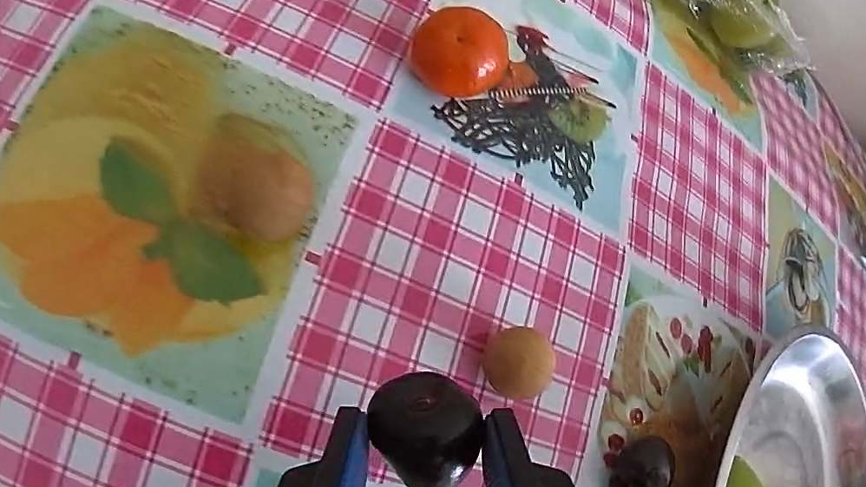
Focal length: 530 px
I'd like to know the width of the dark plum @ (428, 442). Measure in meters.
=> 0.029 m.
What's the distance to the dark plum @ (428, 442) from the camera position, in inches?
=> 4.6 in.
